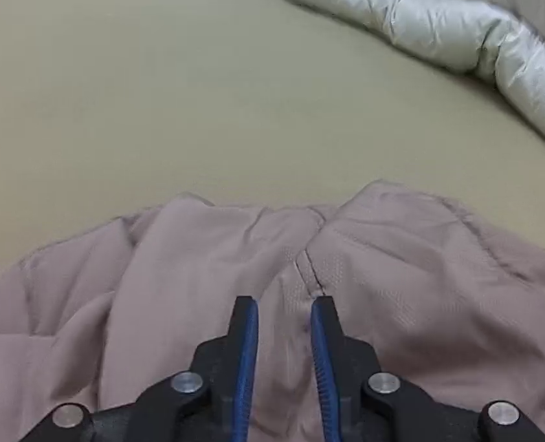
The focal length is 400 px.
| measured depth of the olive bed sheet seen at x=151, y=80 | 40.9 centimetres. |
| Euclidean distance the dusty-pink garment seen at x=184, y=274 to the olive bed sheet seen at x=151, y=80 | 29.3 centimetres. |
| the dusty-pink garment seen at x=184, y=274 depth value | 19.9 centimetres. |
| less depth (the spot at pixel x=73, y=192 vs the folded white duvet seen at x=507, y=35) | The spot at pixel x=73, y=192. |
